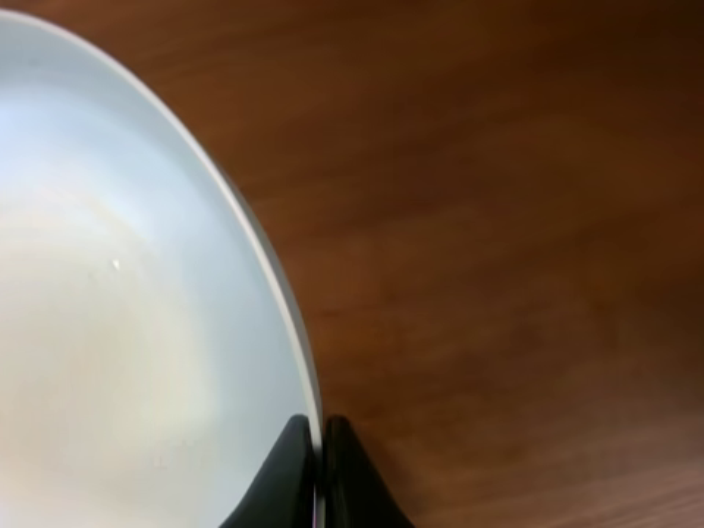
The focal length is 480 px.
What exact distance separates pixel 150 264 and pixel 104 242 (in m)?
0.013

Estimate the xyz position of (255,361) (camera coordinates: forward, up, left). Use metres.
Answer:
(0.099, -0.020, 0.020)

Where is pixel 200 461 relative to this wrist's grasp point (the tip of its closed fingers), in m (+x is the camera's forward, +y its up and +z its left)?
(0.011, -0.010, 0.027)

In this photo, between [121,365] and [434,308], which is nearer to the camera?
[121,365]

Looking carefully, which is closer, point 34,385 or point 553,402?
point 34,385

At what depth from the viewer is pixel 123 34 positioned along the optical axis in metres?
0.374

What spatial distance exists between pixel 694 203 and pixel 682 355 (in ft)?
0.345

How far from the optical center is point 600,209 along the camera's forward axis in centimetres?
34.4

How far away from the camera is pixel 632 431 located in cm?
32.1

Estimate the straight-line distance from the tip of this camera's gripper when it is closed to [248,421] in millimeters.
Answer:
17

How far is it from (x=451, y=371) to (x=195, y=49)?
0.314 metres

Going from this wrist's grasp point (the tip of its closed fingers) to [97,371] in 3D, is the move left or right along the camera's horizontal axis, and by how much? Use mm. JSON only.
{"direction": "left", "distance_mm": 53}

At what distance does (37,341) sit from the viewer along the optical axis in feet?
0.363

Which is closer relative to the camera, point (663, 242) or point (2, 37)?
point (2, 37)

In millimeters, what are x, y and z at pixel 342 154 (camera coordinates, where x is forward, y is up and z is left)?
(354, 81, 8)

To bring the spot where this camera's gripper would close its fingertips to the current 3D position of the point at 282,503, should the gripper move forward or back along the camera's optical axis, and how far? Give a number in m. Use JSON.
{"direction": "back", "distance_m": 0.035}

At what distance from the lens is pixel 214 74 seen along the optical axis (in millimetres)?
367

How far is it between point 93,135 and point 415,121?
0.288 m

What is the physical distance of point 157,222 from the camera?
0.327 feet

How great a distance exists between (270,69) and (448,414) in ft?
0.939

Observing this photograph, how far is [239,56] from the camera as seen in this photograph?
0.368 metres

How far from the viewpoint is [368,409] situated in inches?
12.87

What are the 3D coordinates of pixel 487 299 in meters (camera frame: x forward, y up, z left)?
(0.336, -0.025, -0.093)

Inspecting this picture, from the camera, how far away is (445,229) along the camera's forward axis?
1.129 ft

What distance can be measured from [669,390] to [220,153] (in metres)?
0.352
